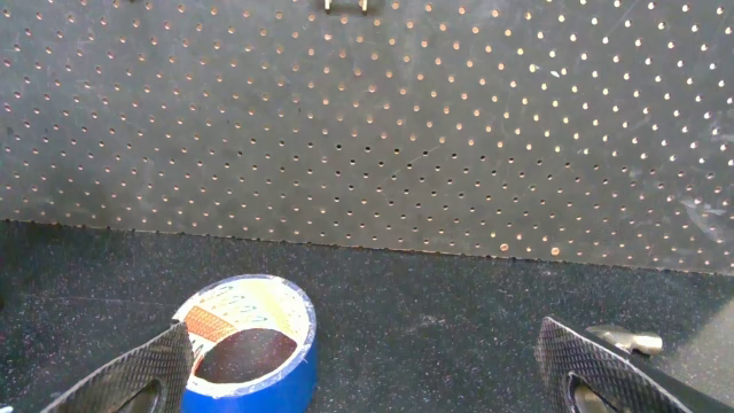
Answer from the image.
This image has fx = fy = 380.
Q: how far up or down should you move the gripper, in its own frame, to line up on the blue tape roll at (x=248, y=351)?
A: down 14.2 cm
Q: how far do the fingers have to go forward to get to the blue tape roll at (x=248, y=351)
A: about 11.3 cm
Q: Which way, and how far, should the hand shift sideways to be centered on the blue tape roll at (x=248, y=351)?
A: left 8.6 cm
